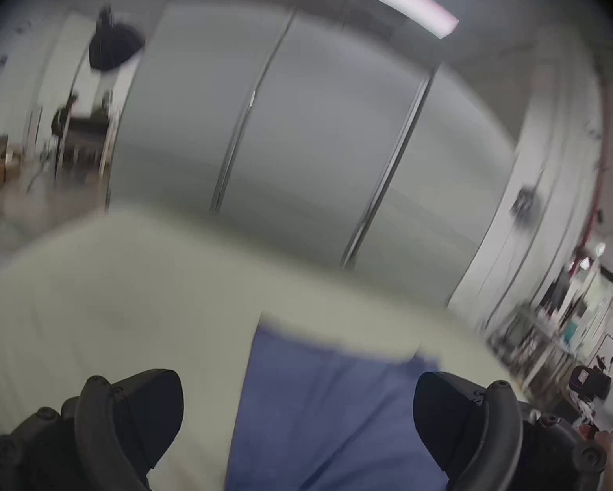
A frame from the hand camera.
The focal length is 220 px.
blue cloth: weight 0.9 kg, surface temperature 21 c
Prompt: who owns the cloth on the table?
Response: i can't tell who owns it from a photo.

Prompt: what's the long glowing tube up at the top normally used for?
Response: lighting up the room

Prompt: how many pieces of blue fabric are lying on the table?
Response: just one

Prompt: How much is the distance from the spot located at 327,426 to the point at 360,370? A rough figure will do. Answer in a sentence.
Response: Going straight from the spot located at 327,426 to the point at 360,370 covers 20 centimeters.

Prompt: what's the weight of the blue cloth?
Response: the blue cloth weighs 0.9 kg.

